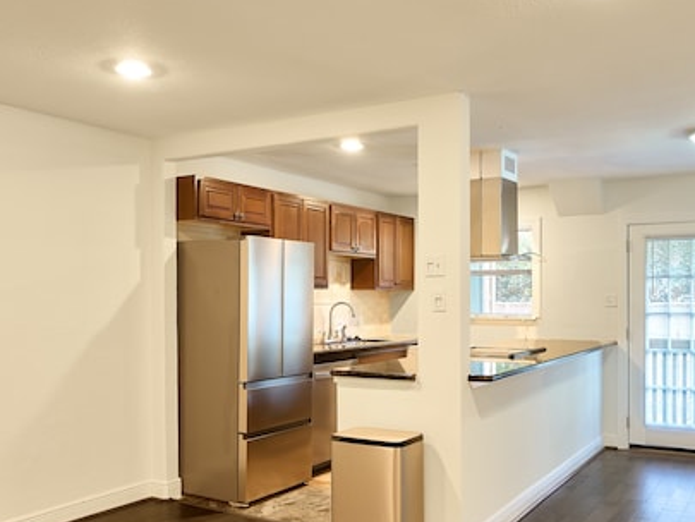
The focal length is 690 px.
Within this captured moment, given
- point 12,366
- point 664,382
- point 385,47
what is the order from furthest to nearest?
point 664,382, point 12,366, point 385,47

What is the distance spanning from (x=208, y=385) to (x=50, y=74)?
2.08m

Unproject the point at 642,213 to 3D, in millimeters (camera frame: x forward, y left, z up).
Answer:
(5778, -2528, 407)

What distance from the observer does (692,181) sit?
5.59 m

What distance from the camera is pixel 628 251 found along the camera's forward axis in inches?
230

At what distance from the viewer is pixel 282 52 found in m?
3.05

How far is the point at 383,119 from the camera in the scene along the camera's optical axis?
377 centimetres

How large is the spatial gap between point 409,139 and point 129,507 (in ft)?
9.62

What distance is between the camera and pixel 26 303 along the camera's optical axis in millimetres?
4025

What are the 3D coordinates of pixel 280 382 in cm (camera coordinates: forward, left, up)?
(463, 44, -81)

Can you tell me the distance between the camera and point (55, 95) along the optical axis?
12.4 ft

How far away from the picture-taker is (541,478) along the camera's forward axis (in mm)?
4377

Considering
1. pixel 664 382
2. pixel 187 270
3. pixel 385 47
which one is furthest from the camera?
pixel 664 382

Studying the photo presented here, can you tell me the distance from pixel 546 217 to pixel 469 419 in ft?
10.8

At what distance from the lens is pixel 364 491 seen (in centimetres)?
331

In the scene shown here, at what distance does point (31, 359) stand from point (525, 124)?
3.13 metres

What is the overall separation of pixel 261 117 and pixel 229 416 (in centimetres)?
186

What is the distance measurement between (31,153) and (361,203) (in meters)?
3.38

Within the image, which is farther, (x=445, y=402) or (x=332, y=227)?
(x=332, y=227)

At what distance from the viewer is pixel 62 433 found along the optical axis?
13.7ft

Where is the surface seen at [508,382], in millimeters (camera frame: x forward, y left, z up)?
(3930, -936, -702)

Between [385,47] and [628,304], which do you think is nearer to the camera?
[385,47]

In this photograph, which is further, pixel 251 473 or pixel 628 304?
pixel 628 304
